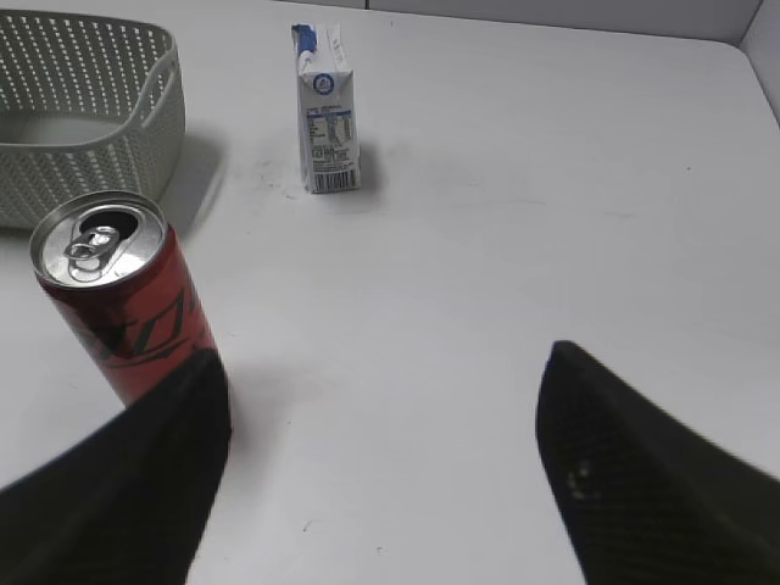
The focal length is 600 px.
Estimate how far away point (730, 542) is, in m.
0.063
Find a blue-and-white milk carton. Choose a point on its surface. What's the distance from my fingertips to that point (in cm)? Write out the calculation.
Where the fingertips would meet: pixel (386, 395), depth ≈ 12.1 cm
Blue-and-white milk carton: pixel (326, 128), depth ≈ 43.7 cm
Ahead = object depth − fingertip depth = 43.7 − 12.1 = 31.6 cm
Right of the fingertips ≈ -4.7 cm
Down from the fingertips ≈ -12.9 cm
Distance = √(ahead² + right² + down²) = √(31.6² + (-4.7)² + (-12.9)²) = 34.5 cm
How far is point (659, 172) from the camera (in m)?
0.512
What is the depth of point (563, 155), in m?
0.526
